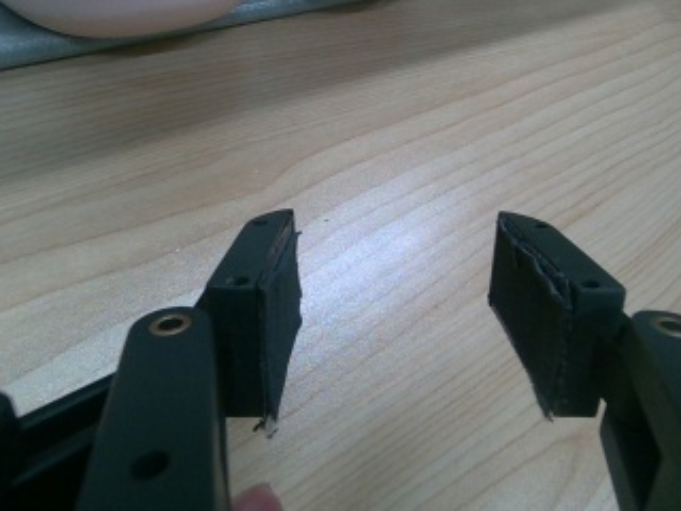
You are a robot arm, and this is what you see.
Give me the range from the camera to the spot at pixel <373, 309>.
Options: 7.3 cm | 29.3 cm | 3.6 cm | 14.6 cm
14.6 cm
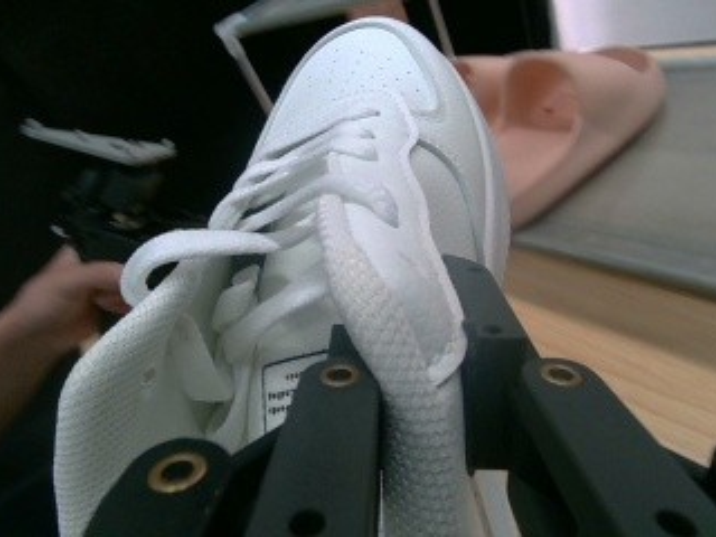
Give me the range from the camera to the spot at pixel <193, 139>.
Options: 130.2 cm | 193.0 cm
130.2 cm
